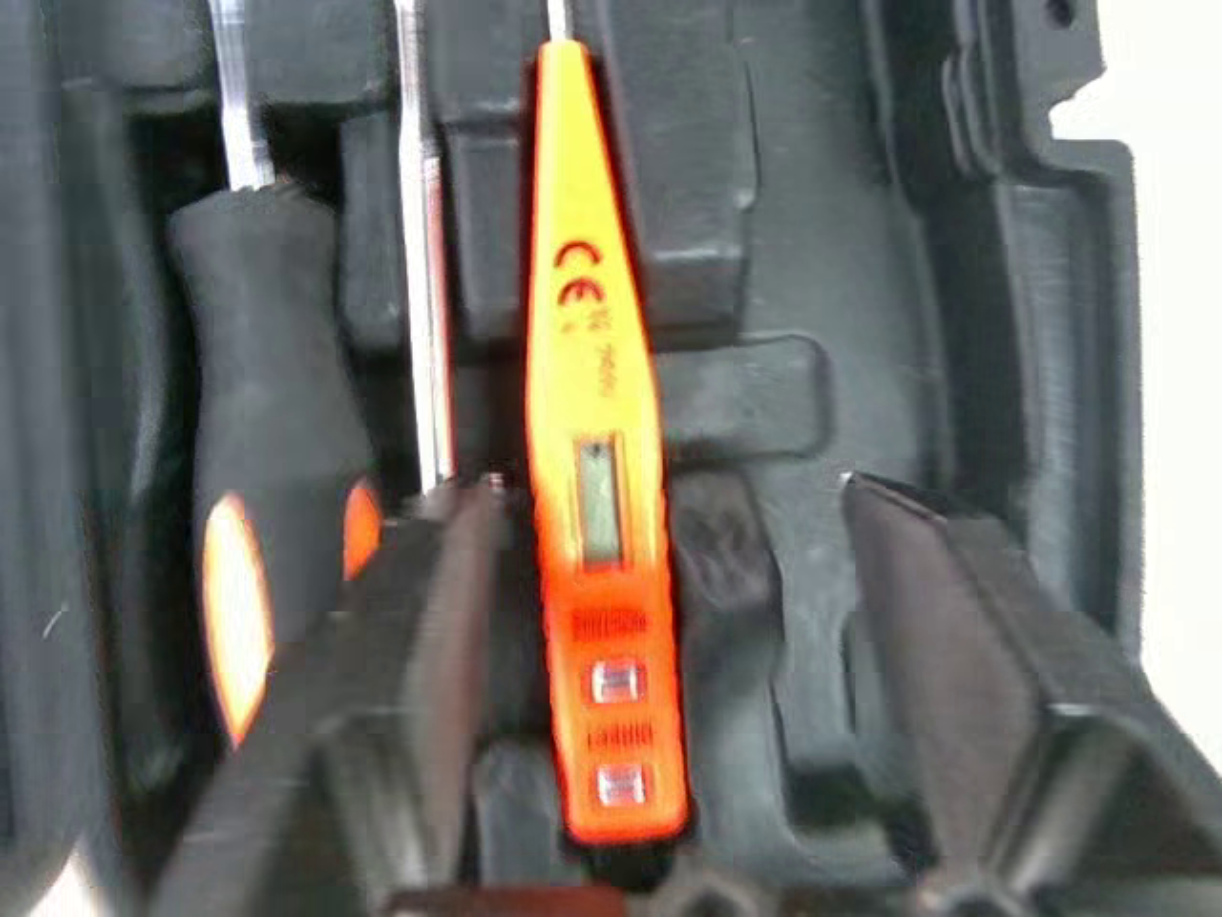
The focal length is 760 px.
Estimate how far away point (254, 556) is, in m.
0.093
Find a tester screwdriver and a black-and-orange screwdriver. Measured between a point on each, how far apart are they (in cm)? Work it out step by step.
Tester screwdriver: at (594, 478), depth ≈ 10.2 cm
Black-and-orange screwdriver: at (258, 554), depth ≈ 9.3 cm
Gap in the image plane ≈ 4.3 cm
Depth gap = 10.2 - 9.3 = 0.9 cm
Total distance = √(gap in the image plane² + depth gap²) = √(4.3² + 0.9²) = 4.4 cm
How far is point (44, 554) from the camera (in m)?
0.088
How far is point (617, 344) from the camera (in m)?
0.102
